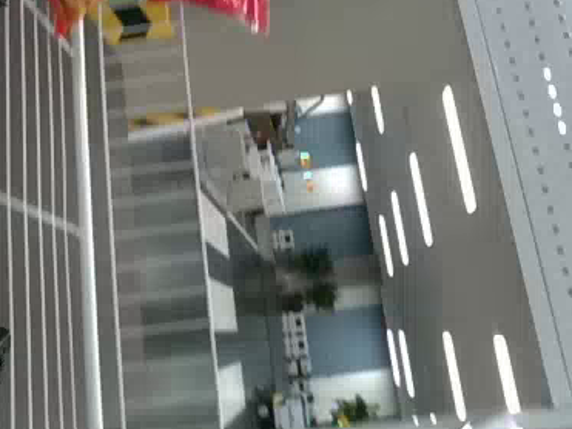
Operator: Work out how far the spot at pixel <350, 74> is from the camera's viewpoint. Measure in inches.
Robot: About 88in.
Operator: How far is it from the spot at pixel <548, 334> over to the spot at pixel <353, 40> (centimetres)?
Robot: About 163cm.
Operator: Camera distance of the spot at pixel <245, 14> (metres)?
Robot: About 0.52m.
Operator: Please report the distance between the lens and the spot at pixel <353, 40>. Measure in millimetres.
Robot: About 1968mm.
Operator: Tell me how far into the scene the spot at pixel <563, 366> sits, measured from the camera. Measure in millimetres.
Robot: About 469mm.
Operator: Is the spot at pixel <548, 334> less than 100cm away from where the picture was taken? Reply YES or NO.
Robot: YES.
